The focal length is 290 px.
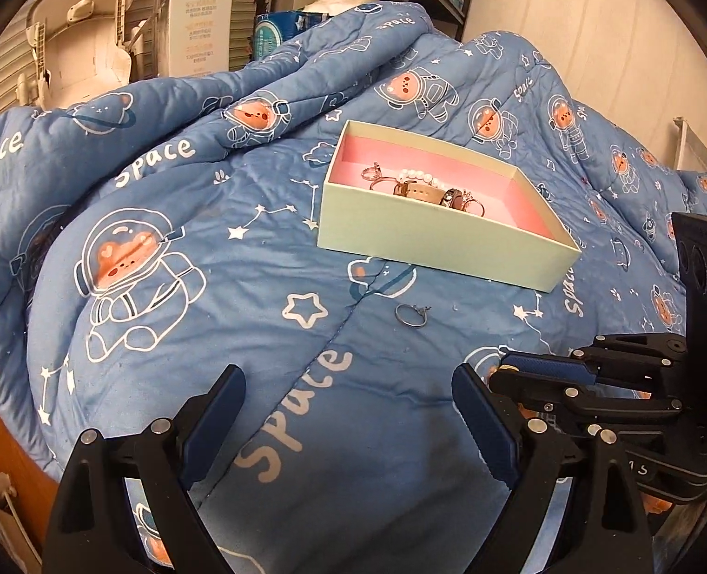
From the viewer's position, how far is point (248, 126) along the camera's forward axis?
237 mm

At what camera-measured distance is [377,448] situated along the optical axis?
0.105 meters

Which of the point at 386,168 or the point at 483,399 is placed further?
the point at 386,168

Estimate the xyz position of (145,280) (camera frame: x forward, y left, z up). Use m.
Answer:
(0.127, 0.114, 0.004)

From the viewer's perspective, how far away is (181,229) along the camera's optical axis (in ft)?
0.523

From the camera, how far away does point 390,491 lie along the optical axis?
0.302 ft

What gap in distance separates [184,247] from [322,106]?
0.794 ft

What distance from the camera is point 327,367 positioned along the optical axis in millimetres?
129

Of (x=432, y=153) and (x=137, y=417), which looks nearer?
(x=137, y=417)

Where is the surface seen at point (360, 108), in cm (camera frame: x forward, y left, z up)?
(30.5, -1.0, 22.0)

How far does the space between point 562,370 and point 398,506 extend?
109mm

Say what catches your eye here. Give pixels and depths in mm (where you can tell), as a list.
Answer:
- white carton (201, 31)
- silver ring (412, 314)
- quilt (161, 339): 111 mm
- box (440, 247): 180 mm

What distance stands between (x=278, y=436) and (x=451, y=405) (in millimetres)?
82

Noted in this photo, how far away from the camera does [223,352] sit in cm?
11.8

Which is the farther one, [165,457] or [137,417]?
[137,417]

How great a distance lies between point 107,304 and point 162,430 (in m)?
0.097

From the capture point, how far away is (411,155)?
0.274 meters

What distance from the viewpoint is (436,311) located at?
0.167 meters
